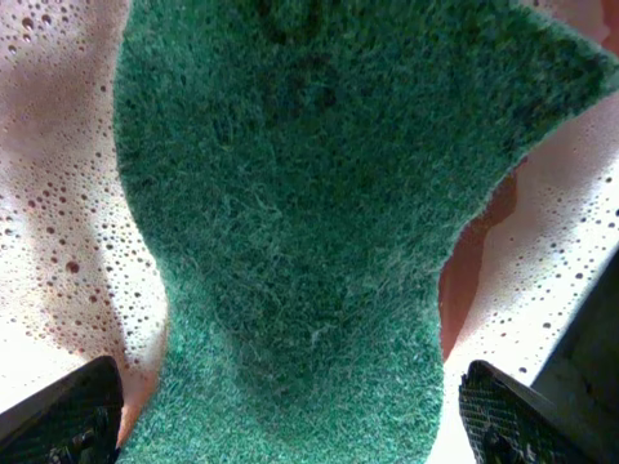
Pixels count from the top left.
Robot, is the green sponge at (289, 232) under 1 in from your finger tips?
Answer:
no
